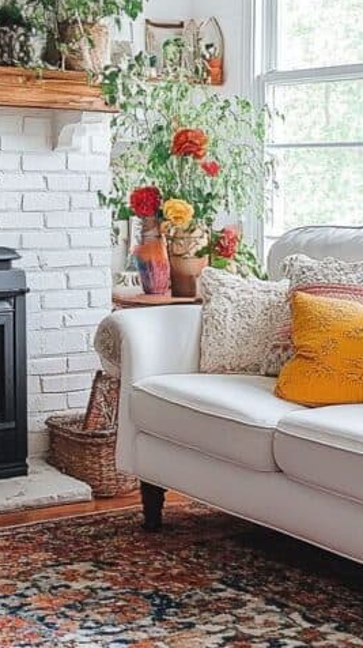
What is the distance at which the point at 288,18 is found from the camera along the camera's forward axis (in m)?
5.18

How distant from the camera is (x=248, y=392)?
346 cm

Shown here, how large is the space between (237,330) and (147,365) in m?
0.29

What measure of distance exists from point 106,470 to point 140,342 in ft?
2.26

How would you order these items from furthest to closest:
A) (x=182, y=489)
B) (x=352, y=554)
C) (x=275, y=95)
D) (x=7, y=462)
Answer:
1. (x=275, y=95)
2. (x=7, y=462)
3. (x=182, y=489)
4. (x=352, y=554)

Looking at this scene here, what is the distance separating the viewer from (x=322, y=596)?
3239 millimetres

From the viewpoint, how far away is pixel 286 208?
17.1 ft

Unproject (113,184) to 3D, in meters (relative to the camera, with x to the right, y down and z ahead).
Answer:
(-0.27, -0.55, 4.84)

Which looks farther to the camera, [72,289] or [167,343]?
[72,289]

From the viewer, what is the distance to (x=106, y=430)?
14.1ft

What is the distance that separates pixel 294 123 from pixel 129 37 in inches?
31.6

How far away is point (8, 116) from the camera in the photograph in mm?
4456

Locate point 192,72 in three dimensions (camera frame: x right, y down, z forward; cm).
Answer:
(5, -109, 535)

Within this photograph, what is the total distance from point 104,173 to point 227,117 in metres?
0.84

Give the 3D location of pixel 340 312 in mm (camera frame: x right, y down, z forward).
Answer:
(432, -33, 3392)

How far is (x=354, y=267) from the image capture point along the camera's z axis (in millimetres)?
3691

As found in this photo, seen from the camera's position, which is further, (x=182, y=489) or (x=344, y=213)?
(x=344, y=213)

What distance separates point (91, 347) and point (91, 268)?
303mm

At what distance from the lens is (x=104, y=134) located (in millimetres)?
4709

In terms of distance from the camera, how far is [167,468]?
3.62m

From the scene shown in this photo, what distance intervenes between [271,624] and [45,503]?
50.5 inches

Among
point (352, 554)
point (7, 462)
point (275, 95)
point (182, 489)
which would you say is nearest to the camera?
point (352, 554)

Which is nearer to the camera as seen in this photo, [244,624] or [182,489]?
[244,624]
